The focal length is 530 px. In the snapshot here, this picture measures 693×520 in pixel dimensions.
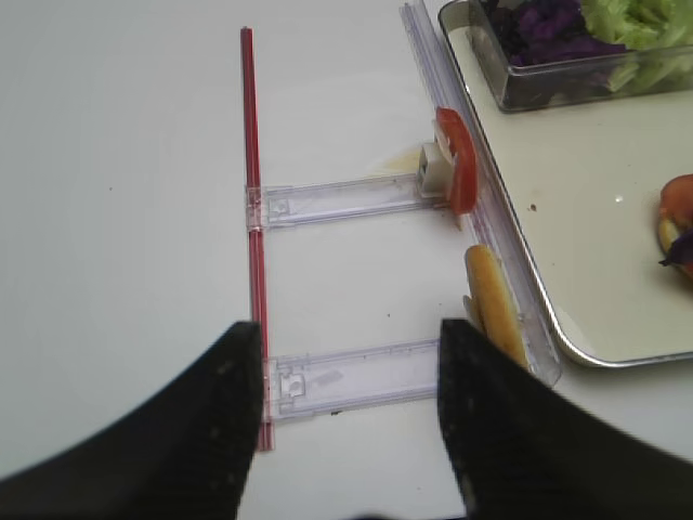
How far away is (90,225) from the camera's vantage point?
40.8cm

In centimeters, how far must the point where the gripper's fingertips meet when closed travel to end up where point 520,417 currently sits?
5.1

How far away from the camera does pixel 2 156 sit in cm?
45.1

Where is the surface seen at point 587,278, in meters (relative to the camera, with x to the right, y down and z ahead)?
(0.165, 0.030, 0.367)

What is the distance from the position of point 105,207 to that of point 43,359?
0.403 ft

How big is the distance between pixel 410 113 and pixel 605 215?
0.580 ft

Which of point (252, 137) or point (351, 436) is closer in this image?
point (351, 436)

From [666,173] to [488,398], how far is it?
40.5cm

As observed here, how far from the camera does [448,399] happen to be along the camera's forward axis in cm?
11.0

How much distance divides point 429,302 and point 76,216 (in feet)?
0.910

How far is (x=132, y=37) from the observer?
1.748 ft

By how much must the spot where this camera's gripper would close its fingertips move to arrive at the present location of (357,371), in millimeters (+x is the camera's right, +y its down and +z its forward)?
(5, 59, 217)

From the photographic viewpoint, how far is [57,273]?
0.385 meters

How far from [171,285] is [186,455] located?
32.5 cm

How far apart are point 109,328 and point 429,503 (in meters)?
0.231

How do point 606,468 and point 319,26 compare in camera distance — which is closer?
point 606,468

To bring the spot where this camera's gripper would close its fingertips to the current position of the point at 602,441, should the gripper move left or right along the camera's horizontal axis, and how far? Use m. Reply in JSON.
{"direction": "right", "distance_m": 0.032}

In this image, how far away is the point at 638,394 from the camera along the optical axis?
1.059 feet

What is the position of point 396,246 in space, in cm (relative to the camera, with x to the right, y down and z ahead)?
(3.6, 0.8, 38.8)

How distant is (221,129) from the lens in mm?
459

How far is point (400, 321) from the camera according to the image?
355 millimetres

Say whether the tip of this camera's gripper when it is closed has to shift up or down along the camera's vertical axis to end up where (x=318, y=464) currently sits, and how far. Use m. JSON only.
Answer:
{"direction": "down", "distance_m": 0.105}

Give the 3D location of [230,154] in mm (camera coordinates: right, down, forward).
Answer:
(-98, -67, 443)

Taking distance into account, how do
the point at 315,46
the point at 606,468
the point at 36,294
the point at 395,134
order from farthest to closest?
1. the point at 315,46
2. the point at 395,134
3. the point at 36,294
4. the point at 606,468

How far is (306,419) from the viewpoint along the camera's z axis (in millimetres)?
323

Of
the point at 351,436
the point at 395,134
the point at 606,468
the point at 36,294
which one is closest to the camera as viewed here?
the point at 606,468
